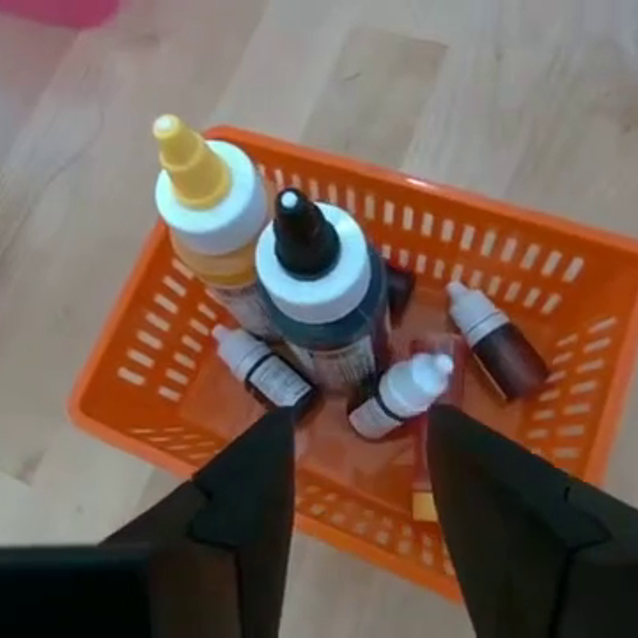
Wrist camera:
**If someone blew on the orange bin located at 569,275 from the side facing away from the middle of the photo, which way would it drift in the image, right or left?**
left

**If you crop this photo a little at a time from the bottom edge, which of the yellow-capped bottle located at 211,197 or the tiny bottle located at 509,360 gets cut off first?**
the tiny bottle

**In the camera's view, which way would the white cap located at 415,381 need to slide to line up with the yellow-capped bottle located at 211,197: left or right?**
left

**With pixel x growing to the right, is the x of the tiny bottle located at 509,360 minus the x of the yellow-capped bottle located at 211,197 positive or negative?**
positive

